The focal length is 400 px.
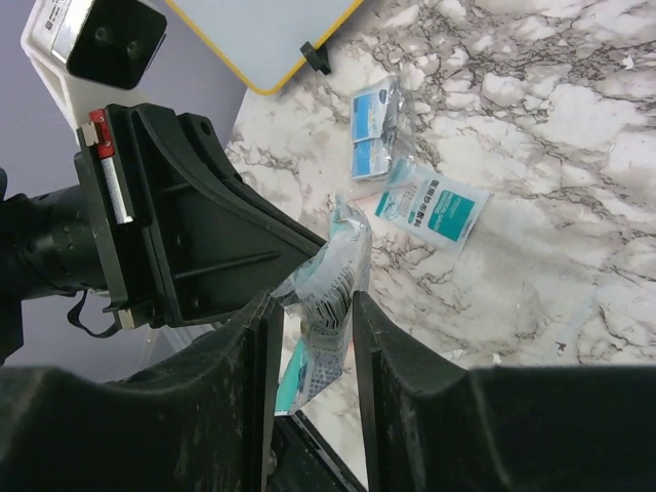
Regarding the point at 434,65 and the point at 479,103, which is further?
the point at 434,65

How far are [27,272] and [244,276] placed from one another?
0.389 ft

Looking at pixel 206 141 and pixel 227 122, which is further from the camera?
pixel 227 122

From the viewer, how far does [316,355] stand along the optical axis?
154 millimetres

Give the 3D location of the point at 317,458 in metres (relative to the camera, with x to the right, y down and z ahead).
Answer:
(-0.014, 0.218, 0.415)

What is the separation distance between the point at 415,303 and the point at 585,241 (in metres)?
0.141

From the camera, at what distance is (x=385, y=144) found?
1.279 ft

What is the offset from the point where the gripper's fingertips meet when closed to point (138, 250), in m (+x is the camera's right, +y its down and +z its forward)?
(-0.081, -0.019, 0.032)

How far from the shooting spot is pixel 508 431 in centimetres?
3.0

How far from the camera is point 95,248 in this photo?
0.616 ft

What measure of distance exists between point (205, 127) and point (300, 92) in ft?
1.057

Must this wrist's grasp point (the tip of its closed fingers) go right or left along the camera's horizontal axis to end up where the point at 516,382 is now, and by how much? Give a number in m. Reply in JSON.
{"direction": "right", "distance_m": 0.021}

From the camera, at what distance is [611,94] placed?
0.883 ft

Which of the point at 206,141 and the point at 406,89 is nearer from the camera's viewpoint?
the point at 206,141

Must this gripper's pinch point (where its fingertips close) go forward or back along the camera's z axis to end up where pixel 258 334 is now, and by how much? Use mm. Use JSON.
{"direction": "back", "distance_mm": 45}

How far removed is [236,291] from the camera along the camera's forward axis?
0.612 feet

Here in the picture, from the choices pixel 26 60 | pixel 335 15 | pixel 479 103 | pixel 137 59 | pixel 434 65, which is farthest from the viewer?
pixel 26 60

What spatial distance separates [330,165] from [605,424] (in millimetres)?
433

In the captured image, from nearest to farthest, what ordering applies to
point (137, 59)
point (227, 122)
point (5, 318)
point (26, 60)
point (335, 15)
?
1. point (137, 59)
2. point (5, 318)
3. point (335, 15)
4. point (26, 60)
5. point (227, 122)

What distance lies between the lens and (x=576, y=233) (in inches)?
10.83

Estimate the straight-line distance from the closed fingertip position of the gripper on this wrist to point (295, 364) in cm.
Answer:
4.1

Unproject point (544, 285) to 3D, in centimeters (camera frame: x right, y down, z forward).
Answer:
(15.3, 2.6, 28.5)

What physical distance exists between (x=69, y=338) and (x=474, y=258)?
636 mm

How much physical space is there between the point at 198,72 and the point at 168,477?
0.618m

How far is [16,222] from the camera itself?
20.0 cm

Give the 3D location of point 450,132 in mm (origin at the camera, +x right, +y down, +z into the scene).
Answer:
(105, -102, 351)

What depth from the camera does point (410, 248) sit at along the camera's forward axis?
0.366 meters
